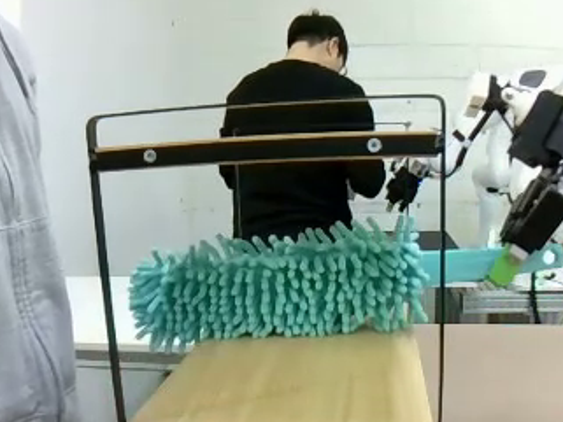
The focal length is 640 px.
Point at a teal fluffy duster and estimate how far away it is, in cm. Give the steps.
Location: (348, 279)
Edge pixels: (132, 302), (425, 271)
Apparent size = √((425 - 132)² + (302 - 271)²) = 295 px
True size ≈ 28.3 cm
Depth = focal length × true size / apparent size = 640 × 28.3 / 295 = 61.4 cm
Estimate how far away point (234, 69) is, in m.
3.561
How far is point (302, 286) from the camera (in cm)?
57.4
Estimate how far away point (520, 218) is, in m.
0.524
